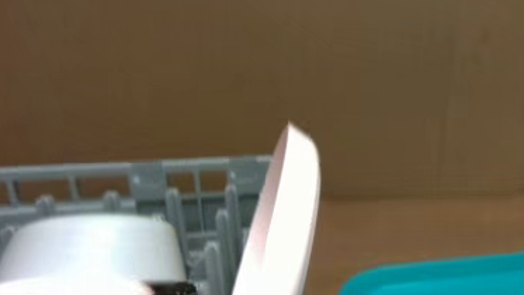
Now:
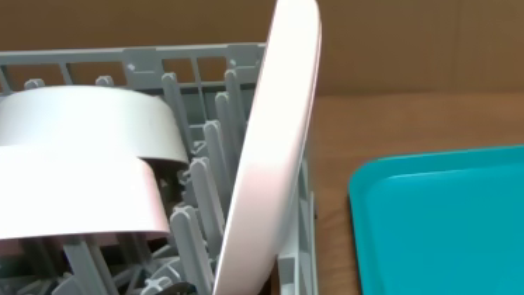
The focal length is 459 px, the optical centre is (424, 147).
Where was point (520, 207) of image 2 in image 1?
out of view
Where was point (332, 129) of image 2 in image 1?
[323, 238]
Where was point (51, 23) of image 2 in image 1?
[62, 137]
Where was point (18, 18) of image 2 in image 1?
[33, 133]
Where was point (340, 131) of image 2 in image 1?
[331, 239]
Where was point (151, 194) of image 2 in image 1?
out of view
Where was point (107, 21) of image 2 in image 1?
[115, 135]
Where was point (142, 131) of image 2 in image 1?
[147, 256]
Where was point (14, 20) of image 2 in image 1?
[28, 135]
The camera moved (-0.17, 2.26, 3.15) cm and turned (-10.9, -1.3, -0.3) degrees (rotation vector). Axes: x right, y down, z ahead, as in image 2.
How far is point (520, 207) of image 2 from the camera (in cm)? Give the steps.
Same point in image 1: out of view, so can't triangulate
Depth by eye ≈ 40.9 cm
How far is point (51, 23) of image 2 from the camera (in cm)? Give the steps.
Same point in image 1: (62, 137)
Lens distortion: too large to triangulate
Depth by eye ≈ 50.9 cm
